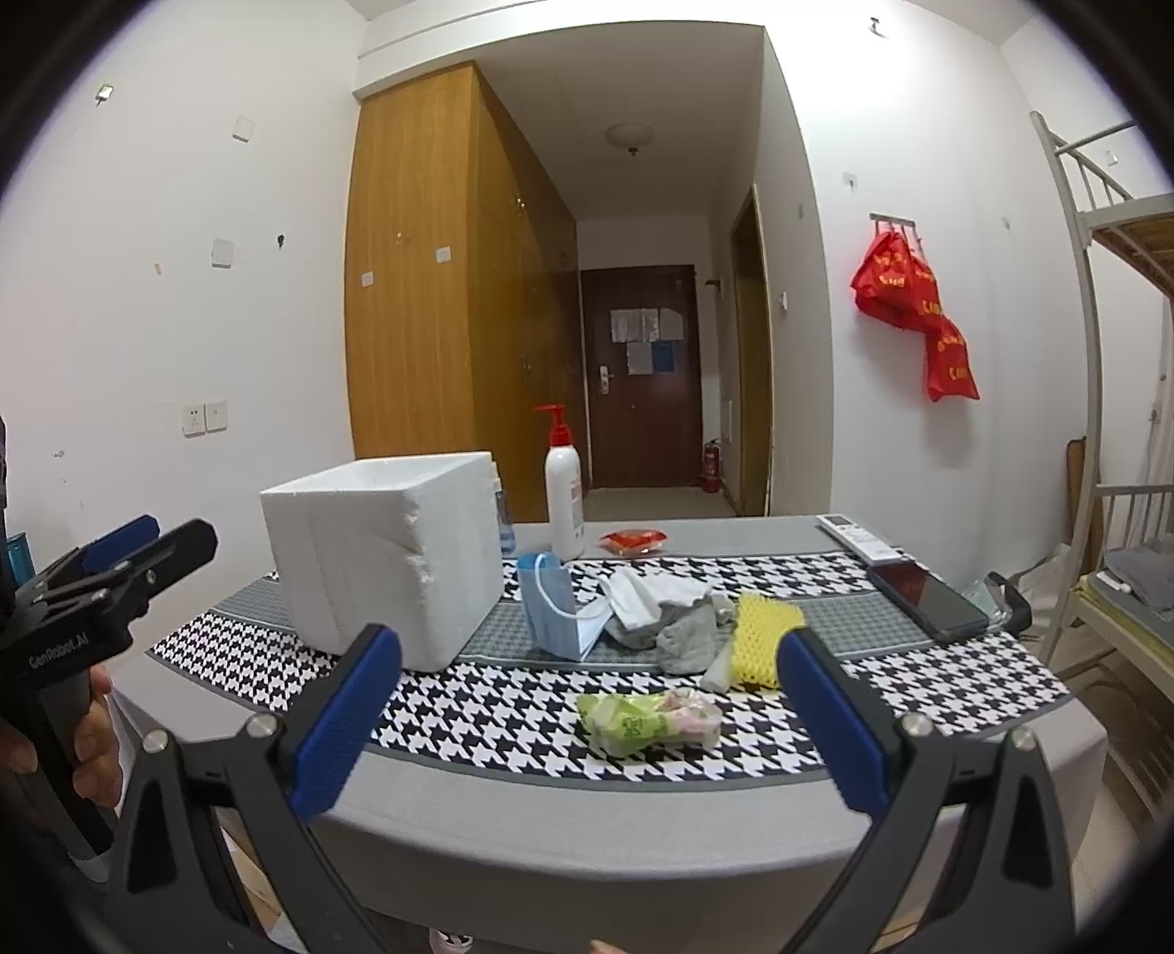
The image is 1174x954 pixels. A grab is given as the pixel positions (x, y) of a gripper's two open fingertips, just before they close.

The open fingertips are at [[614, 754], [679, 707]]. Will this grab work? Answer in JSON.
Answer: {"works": false, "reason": "too_narrow"}

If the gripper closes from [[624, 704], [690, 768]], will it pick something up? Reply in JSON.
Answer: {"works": true}

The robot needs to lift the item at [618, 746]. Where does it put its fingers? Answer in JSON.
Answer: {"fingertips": [[588, 754], [728, 728]]}

